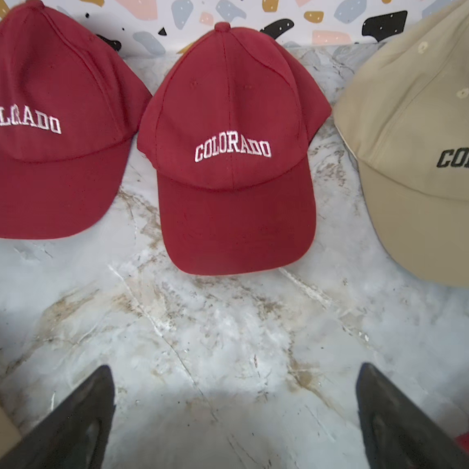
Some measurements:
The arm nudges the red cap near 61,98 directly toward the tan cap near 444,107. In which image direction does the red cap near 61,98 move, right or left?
Right

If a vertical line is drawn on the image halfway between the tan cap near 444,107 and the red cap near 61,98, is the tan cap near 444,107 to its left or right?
Right

